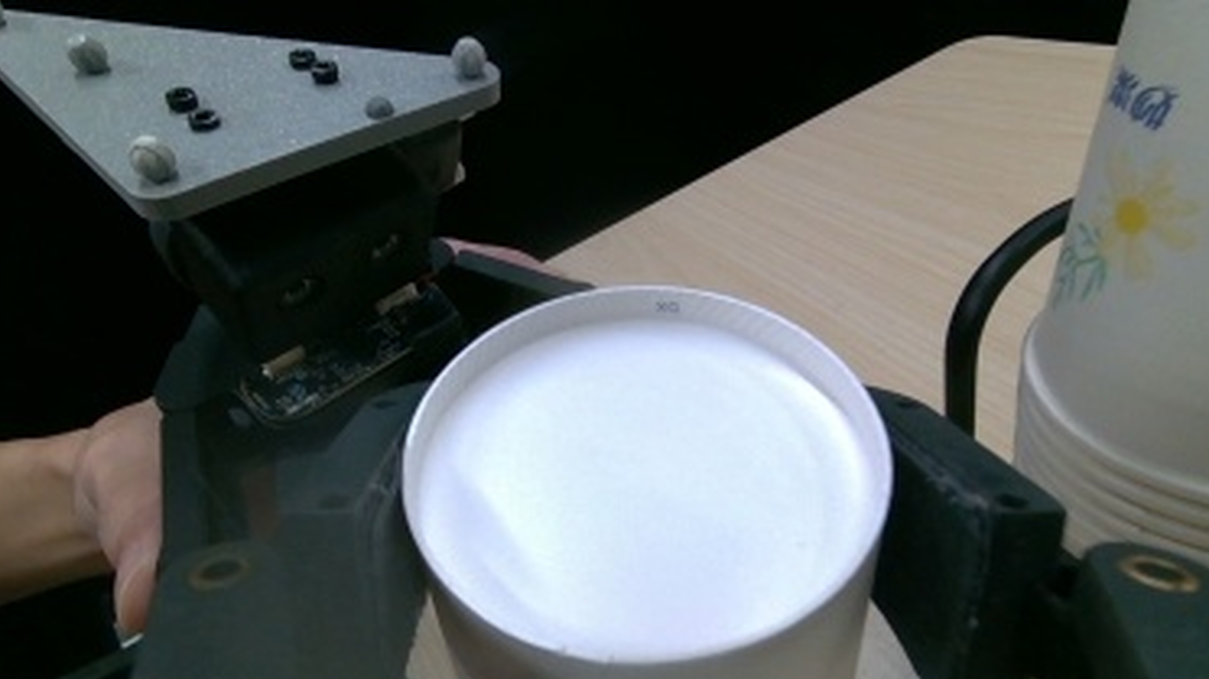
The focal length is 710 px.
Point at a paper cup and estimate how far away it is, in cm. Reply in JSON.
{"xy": [648, 453], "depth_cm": 7.7}
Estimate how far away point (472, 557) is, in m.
0.071
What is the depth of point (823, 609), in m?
0.066
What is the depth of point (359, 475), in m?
0.073
